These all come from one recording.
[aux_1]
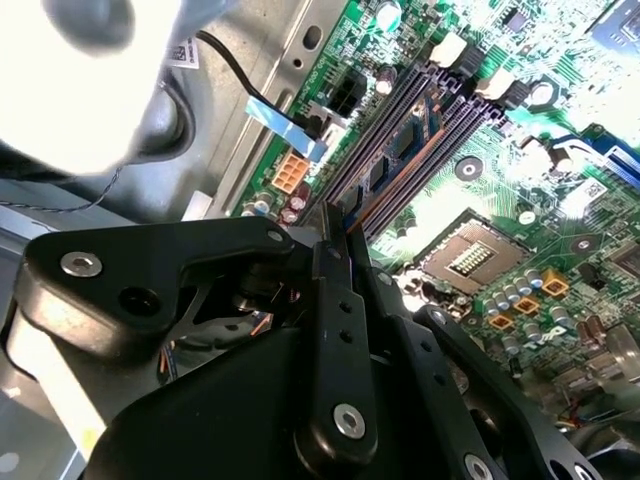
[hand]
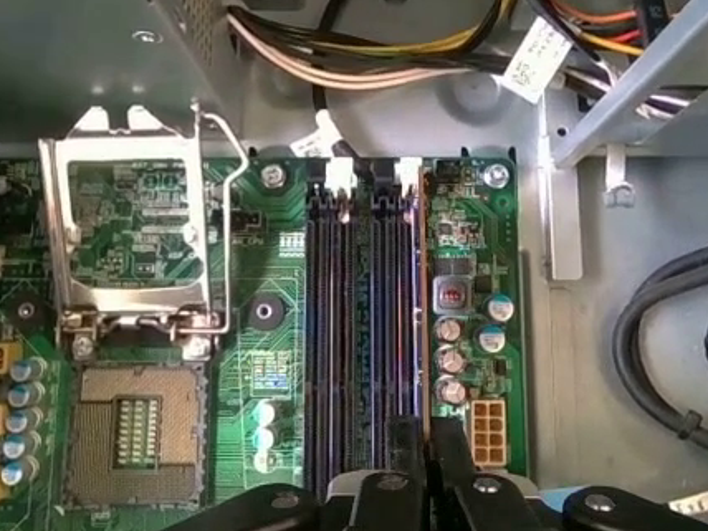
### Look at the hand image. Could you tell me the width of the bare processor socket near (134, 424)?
Approximately 4.0 cm

